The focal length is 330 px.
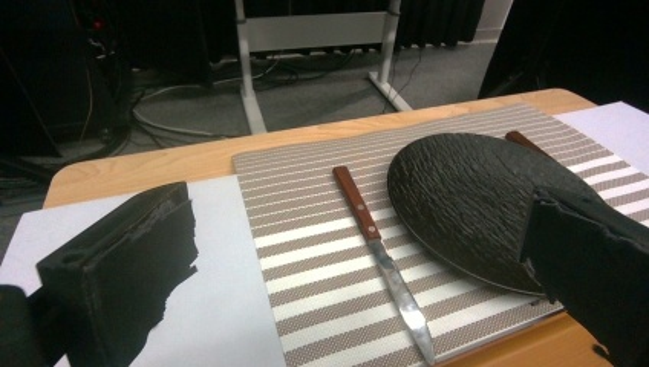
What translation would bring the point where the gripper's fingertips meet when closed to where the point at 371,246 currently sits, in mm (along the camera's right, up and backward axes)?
(30, -46, -171)

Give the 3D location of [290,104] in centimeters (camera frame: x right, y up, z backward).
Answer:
(-18.3, 42.0, -176.0)

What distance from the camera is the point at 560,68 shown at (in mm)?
1234

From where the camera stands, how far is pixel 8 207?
1.106 metres

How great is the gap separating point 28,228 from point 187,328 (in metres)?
0.184

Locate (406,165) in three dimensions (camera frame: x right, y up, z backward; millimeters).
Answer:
(85, 19, -346)

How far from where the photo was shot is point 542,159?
362 millimetres

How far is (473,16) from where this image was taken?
235.1 cm

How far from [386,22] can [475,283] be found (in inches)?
66.99

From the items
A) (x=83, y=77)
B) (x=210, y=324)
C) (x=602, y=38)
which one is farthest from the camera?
(x=83, y=77)

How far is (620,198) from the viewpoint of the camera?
1.162ft

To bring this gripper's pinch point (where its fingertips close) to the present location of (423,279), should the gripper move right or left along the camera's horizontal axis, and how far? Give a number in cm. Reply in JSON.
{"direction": "right", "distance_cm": 7.0}

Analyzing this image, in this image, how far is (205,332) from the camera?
0.230m

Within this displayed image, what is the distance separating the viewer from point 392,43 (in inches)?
68.27

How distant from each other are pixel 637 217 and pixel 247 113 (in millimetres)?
1516

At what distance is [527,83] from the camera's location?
1.362 meters

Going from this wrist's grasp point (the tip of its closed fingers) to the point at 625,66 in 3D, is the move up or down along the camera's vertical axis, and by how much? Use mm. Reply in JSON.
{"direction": "up", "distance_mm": 361}

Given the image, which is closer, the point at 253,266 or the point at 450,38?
the point at 253,266

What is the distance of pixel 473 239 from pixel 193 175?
0.300 metres

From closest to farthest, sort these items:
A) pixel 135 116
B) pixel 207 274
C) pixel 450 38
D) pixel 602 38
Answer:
1. pixel 207 274
2. pixel 602 38
3. pixel 135 116
4. pixel 450 38

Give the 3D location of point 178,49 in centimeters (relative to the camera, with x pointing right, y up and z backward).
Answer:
(-66.6, 61.2, -150.4)

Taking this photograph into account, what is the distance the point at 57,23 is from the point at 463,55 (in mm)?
2294

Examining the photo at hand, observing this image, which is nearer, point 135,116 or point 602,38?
point 602,38

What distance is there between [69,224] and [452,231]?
340 mm

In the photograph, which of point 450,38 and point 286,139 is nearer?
point 286,139

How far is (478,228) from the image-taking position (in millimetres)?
300

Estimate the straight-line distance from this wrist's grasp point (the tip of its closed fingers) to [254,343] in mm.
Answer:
162
